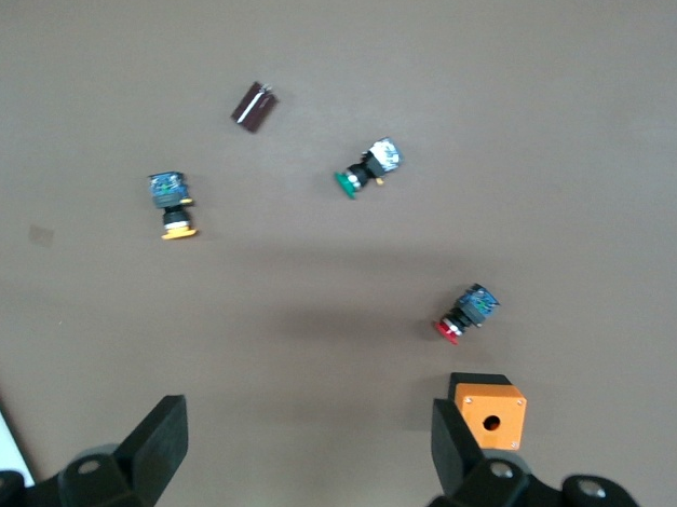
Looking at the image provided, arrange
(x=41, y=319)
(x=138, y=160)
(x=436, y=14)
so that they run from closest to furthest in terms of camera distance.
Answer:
(x=436, y=14) < (x=138, y=160) < (x=41, y=319)

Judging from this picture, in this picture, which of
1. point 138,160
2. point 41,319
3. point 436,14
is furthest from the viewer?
point 41,319

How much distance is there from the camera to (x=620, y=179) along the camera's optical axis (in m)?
0.514

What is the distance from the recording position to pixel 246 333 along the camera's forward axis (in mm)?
553

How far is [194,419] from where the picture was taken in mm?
576

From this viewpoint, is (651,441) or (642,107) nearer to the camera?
(642,107)

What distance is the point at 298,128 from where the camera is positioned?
50.6 cm

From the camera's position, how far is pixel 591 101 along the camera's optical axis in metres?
0.498

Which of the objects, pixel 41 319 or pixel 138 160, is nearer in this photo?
pixel 138 160

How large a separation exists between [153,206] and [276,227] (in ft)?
0.514

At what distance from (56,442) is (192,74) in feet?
1.758

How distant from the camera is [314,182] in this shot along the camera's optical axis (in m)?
0.518

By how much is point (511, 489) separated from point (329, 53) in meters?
0.492

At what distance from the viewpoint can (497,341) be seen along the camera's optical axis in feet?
1.815

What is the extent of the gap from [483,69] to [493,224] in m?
0.187

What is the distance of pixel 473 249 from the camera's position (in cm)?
53.1

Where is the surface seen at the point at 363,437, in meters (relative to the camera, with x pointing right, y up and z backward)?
(0.035, -0.257, -0.579)

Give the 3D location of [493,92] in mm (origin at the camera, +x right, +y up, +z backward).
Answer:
(186, 193, -497)

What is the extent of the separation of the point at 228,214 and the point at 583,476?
481 millimetres

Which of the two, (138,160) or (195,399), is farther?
(195,399)

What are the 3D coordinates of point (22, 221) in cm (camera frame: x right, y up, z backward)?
(-40.2, 4.1, -52.8)

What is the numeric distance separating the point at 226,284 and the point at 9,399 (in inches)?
13.74

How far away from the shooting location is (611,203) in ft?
1.705
